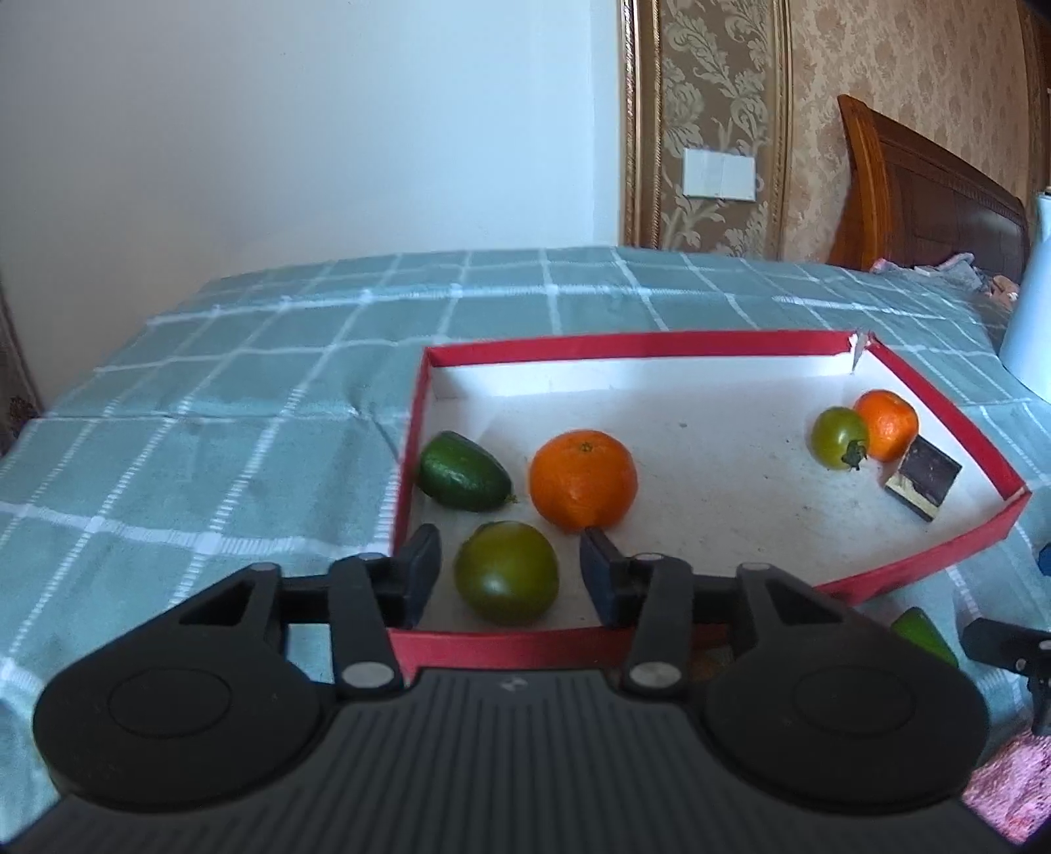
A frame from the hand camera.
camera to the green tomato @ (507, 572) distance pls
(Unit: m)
Roughly 0.151 meters from the viewpoint.

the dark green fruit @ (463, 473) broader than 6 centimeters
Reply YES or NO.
NO

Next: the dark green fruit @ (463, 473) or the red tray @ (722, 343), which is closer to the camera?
Closer: the dark green fruit

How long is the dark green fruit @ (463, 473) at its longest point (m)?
It's about 0.041 meters long.

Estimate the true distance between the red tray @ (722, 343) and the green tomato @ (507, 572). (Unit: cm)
Roughly 22.1 centimeters.

